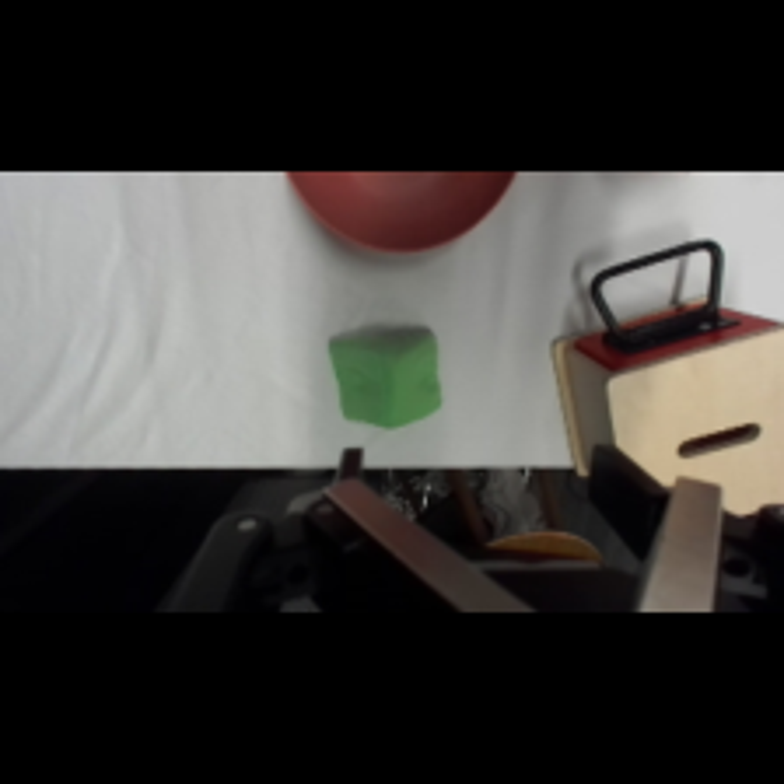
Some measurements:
- narrower than 41 millimetres, the block near (x=386, y=379)? (Y/N)
- N
- Give an estimate of the distance between the pink bowl near (x=379, y=211) and the block near (x=386, y=379).
- ~137 millimetres
